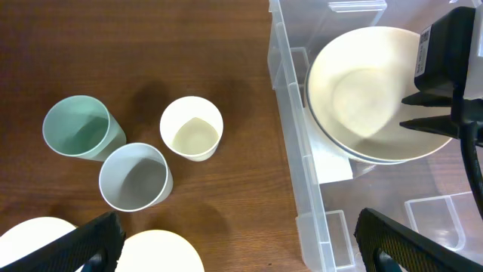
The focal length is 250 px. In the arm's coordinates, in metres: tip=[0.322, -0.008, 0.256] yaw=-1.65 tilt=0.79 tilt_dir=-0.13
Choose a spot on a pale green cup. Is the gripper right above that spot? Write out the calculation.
Pale green cup: pixel (84, 135)
Where the gripper would land: (231, 221)
Offset right in the image ≈ -0.216 m
Offset up in the image ≈ 0.114 m
Image right, in the arm's axes = (cos(yaw), sin(yaw)) = (cos(-1.65), sin(-1.65)) = (-0.079, -0.997)
Image up, in the arm's axes = (-sin(yaw), cos(yaw)) = (0.997, -0.079)
Move = offset right × image right + offset up × image up = -0.216 × (-0.079, -0.997) + 0.114 × (0.997, -0.079) = (0.131, 0.206) m
Goal = tip + move = (0.322, -0.008) + (0.131, 0.206) = (0.453, 0.198) m
Length of the move = √(0.131² + 0.206²) = 0.244 m
Lined up (within 0.02 m)? 0.244 ≥ 0.02, so no
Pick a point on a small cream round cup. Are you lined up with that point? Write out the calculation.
Small cream round cup: pixel (134, 176)
Where the gripper would land: (231, 221)
Offset right in the image ≈ -0.138 m
Offset up in the image ≈ 0.057 m
Image right, in the arm's axes = (cos(yaw), sin(yaw)) = (cos(-1.65), sin(-1.65)) = (-0.079, -0.997)
Image up, in the arm's axes = (-sin(yaw), cos(yaw)) = (0.997, -0.079)
Move = offset right × image right + offset up × image up = -0.138 × (-0.079, -0.997) + 0.057 × (0.997, -0.079) = (0.068, 0.133) m
Goal = tip + move = (0.322, -0.008) + (0.068, 0.133) = (0.390, 0.125) m
Length of the move = √(0.068² + 0.133²) = 0.149 m
Lined up (within 0.02 m)? 0.149 ≥ 0.02, so no
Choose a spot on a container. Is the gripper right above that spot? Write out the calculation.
Container: pixel (309, 21)
Where the gripper would land: (231, 221)
Offset right in the image ≈ 0.112 m
Offset up in the image ≈ 0.288 m
Image right, in the arm's axes = (cos(yaw), sin(yaw)) = (cos(-1.65), sin(-1.65)) = (-0.079, -0.997)
Image up, in the arm's axes = (-sin(yaw), cos(yaw)) = (0.997, -0.079)
Move = offset right × image right + offset up × image up = 0.112 × (-0.079, -0.997) + 0.288 × (0.997, -0.079) = (0.278, -0.134) m
Goal = tip + move = (0.322, -0.008) + (0.278, -0.134) = (0.600, -0.142) m
Length of the move = √(0.278² + (-0.134)²) = 0.309 m
Lined up (within 0.02 m)? 0.309 ≥ 0.02, so no
